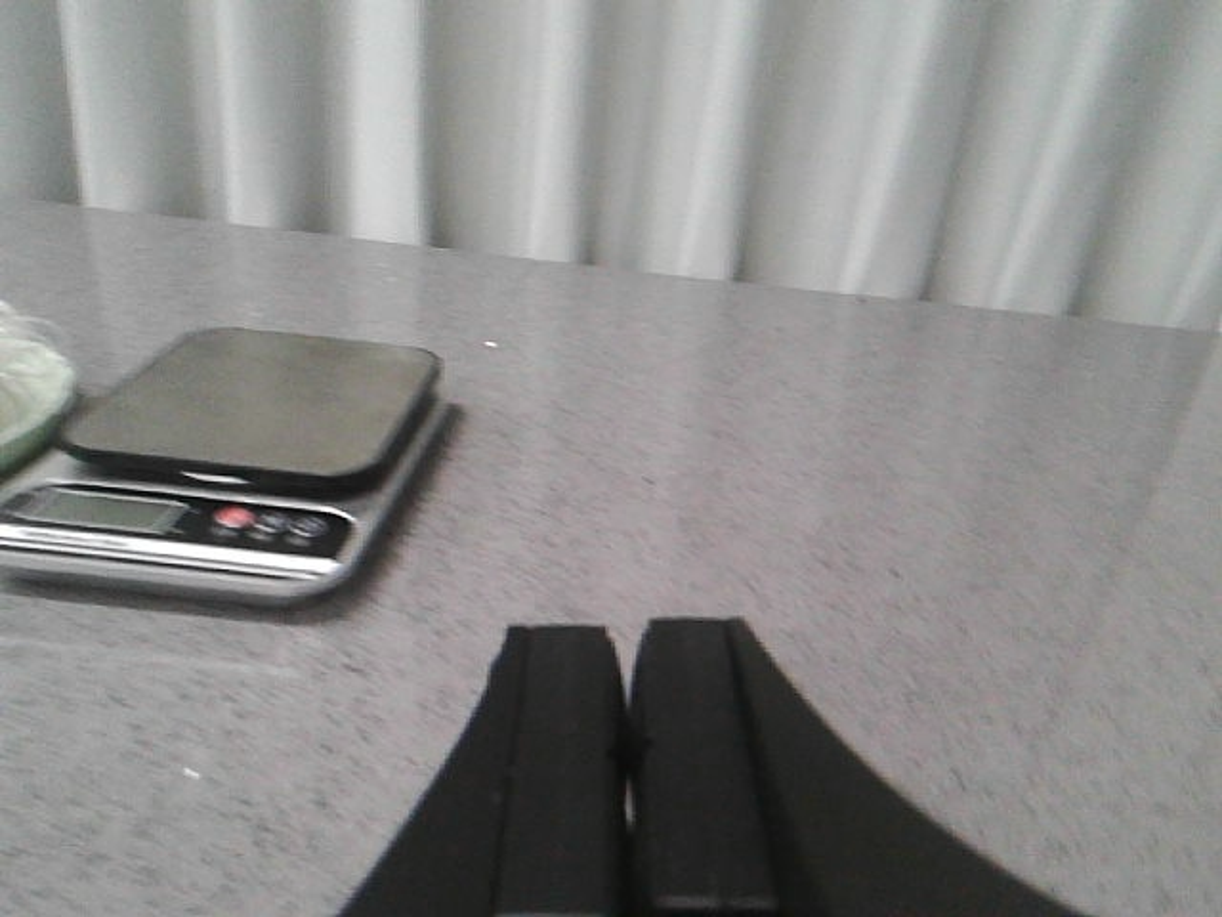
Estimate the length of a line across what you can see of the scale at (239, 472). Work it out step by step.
Real size ~ 14.1 cm
Edge pixels: (60, 444), (407, 484)
Size in pixels = sqrt((407 - 60)**2 + (484 - 444)**2) = 349 px
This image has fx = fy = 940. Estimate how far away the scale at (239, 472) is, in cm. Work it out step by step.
Distance = focal length * real size / size in pixels = 940 * 14.1 / 349 = 38.0 cm
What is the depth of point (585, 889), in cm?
7.1
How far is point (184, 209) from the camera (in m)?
0.851
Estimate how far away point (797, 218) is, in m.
0.780
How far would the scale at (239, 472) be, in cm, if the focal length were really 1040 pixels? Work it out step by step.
Distance = focal length * real size / size in pixels = 1040 * 14.1 / 349 = 42.0 cm
